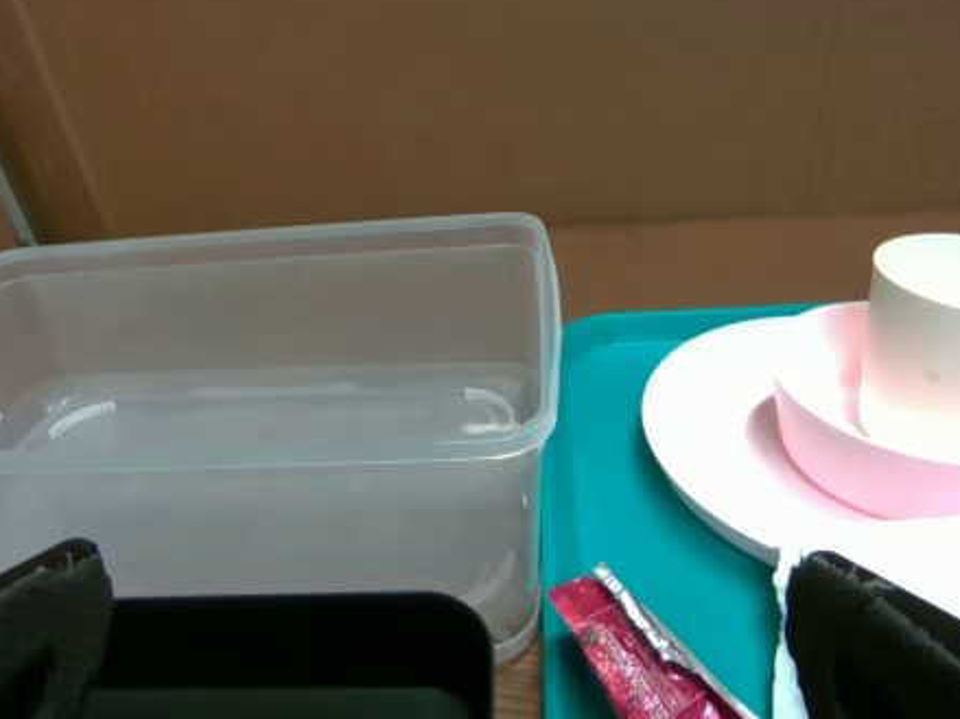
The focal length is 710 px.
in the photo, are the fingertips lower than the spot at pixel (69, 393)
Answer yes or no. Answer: yes
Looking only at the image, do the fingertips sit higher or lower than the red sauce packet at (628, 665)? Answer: higher
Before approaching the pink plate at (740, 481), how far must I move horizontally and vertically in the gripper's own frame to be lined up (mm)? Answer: 130 mm right; 131 mm down
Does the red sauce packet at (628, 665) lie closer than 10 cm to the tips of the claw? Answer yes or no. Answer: no
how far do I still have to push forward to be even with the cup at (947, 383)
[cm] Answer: 17.2 cm
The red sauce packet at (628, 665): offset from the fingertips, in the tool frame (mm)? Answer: 57 mm right; 126 mm down; 86 mm forward
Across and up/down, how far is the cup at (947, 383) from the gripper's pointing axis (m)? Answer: 0.198 m right; 0.071 m down
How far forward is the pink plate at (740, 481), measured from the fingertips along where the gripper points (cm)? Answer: 18.6 cm
